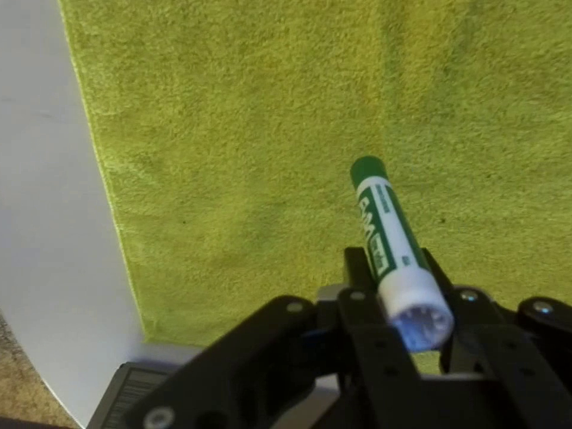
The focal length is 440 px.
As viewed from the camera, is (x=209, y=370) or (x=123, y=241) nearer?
(x=209, y=370)

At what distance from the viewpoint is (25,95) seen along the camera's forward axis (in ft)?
0.887

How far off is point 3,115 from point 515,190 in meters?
0.324

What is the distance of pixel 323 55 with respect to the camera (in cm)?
23.3

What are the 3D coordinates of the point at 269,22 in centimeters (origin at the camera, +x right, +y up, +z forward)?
(-0.8, 9.8, 22.6)

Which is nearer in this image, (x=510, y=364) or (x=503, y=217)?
(x=510, y=364)

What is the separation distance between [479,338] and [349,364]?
3.1 centimetres

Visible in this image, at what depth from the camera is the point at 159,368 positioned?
1.354 ft

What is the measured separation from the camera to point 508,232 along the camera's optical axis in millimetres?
289

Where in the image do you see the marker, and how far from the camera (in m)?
(388, 230), 0.153 m

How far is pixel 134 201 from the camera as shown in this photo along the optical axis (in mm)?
302

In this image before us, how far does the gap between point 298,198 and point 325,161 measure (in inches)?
1.26

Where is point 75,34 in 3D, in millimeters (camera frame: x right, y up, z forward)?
(-113, 97, 243)

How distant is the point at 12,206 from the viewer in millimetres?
323

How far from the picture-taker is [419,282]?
12.9cm

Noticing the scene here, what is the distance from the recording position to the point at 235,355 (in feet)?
0.327

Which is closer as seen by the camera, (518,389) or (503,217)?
(518,389)

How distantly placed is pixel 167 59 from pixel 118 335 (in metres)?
0.257
